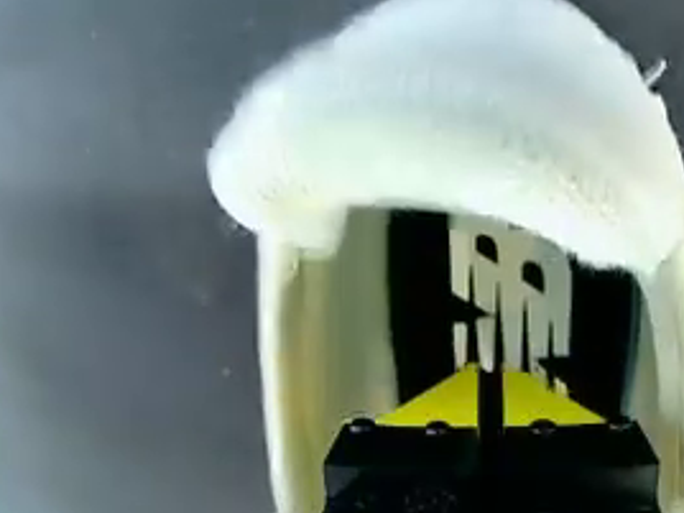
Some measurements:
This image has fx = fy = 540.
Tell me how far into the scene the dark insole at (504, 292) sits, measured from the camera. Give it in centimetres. 11.9
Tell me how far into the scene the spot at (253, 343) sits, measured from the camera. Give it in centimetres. 19.1
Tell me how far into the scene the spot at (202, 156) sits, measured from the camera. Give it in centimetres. 18.1
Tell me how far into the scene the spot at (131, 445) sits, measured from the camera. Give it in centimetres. 22.9
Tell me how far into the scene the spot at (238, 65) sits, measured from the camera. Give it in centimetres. 17.0
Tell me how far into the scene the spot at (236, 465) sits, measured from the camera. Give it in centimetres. 20.9
